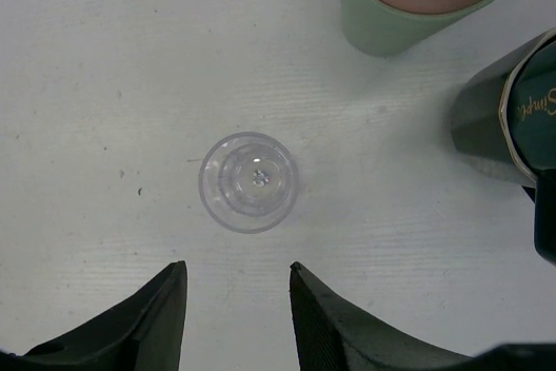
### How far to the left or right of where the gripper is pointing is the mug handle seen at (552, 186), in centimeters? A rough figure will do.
15 centimeters to the right

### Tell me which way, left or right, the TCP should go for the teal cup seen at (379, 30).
right

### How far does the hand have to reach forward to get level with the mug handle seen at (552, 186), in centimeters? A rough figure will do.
5 centimeters

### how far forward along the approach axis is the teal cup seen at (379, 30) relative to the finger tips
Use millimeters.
138 millimeters

